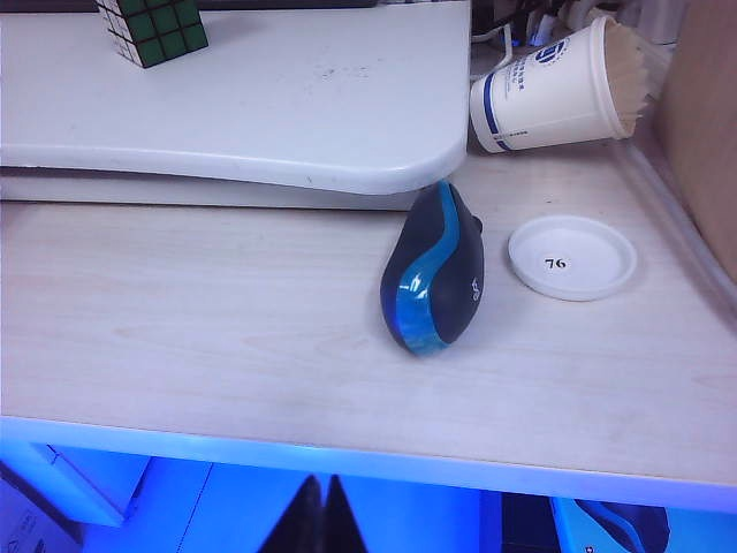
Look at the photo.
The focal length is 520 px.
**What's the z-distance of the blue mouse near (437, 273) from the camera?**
About 234 millimeters.

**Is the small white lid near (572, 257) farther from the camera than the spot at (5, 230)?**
Nope.

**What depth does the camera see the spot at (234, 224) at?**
About 359 millimeters.

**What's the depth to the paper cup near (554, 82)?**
About 325 millimeters.

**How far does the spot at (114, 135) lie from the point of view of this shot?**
About 341 millimeters.

